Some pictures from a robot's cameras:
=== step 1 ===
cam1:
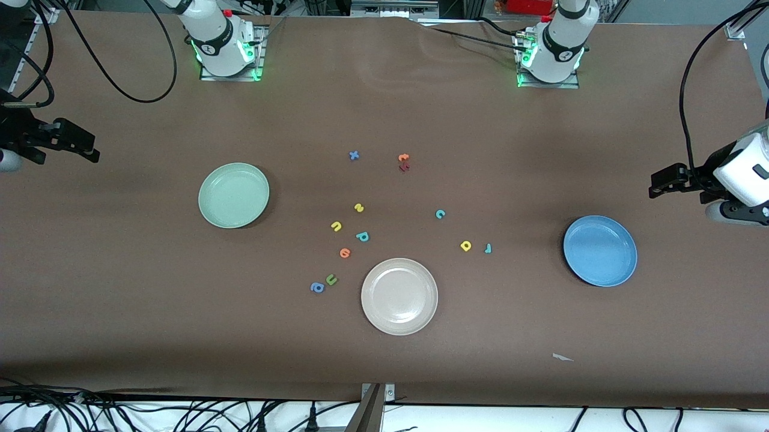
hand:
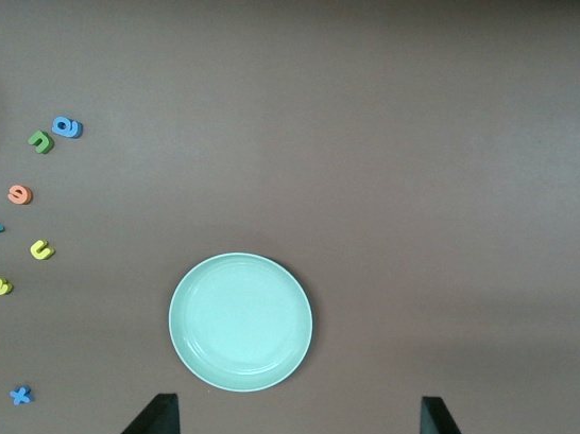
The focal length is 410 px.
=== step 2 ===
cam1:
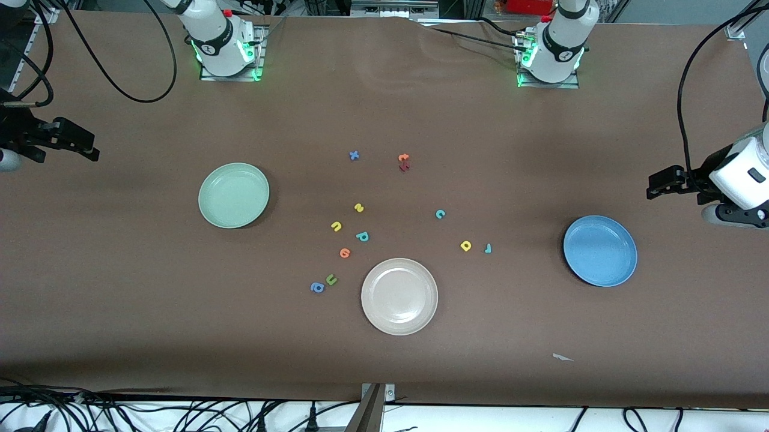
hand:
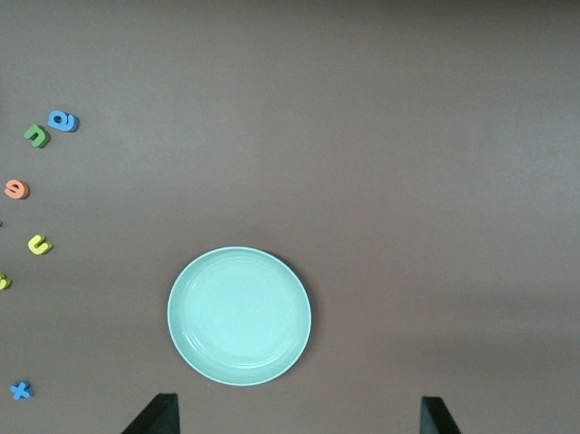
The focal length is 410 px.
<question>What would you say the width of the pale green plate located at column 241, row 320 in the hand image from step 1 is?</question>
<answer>19.9 cm</answer>
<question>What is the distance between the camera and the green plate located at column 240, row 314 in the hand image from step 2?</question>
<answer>58.5 cm</answer>
